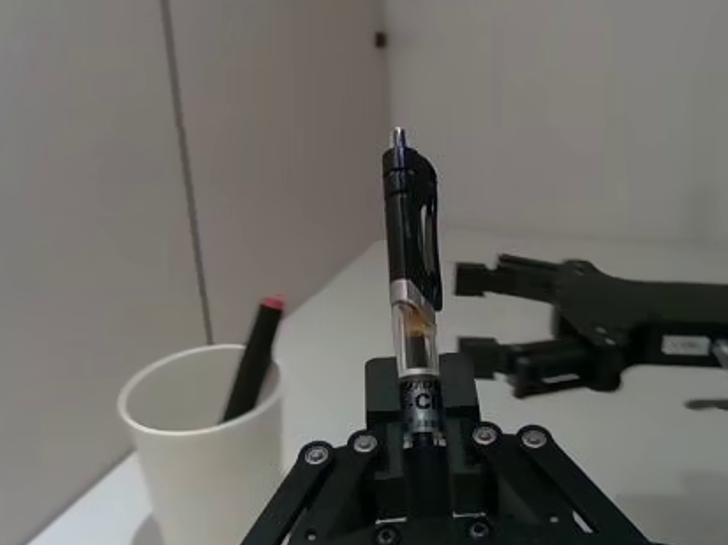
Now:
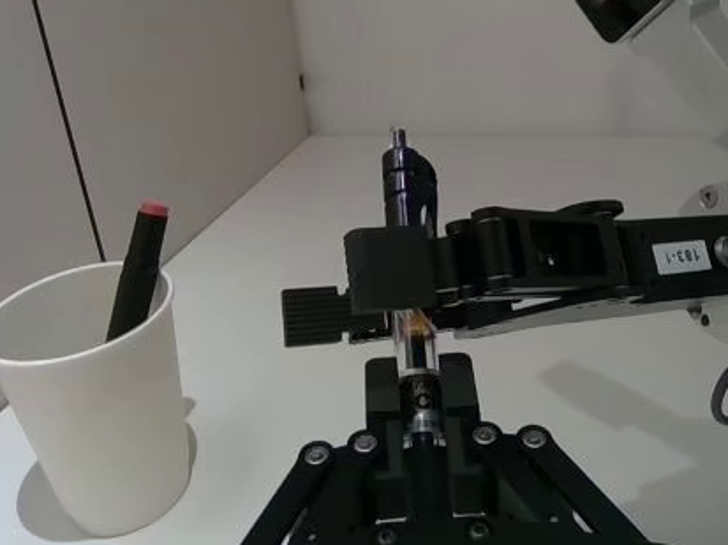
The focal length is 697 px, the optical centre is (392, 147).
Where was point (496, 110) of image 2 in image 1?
[577, 213]
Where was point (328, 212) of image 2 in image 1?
hidden
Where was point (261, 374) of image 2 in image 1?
hidden
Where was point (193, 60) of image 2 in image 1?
[299, 155]
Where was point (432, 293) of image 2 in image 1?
moved
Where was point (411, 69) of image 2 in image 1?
[497, 169]
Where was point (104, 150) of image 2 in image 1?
[220, 235]
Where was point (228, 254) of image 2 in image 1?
[318, 338]
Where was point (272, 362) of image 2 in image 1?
hidden
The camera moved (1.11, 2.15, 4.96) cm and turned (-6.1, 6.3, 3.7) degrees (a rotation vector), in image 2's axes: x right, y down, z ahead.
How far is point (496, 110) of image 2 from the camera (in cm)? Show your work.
In image 1: (577, 213)
Lens distortion: small
With the camera's turn undone = (577, 213) rotated by (6.1, -6.3, -3.7) degrees = (498, 129)
Disparity in y = 129 − 110 = 19 px
Pixels from centre = 129 − 147 = -18 px
Depth = (focal length × move down − pixels from centre × move ahead) ÷ disparity = (697 × 2.15 − (-18) × 4.96) ÷ 19 = (1498.55 − (-89.28)) ÷ 19 = 1587.83 ÷ 19 = 83.6 cm
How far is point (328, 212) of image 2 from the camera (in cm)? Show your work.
In image 1: hidden, so can't triangulate
Estimated depth ≈ 67.8 cm
